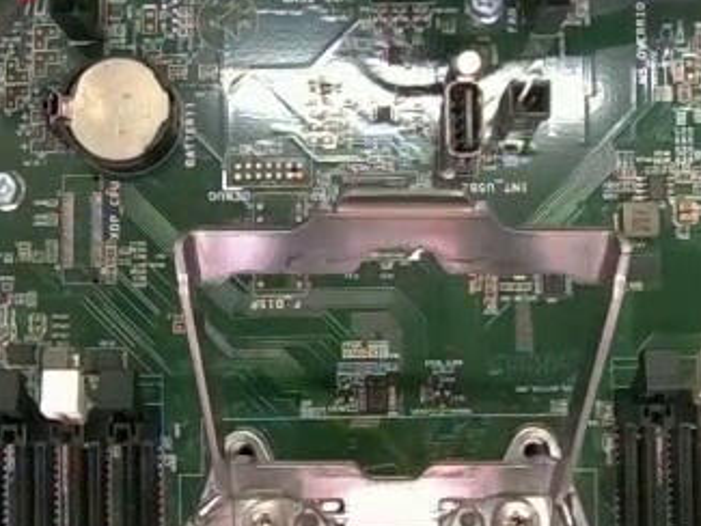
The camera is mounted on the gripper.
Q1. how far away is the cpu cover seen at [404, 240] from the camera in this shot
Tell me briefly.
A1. 16.7 cm.

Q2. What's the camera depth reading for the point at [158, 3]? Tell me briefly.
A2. Depth: 17.5 cm.

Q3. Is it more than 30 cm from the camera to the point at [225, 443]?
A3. no

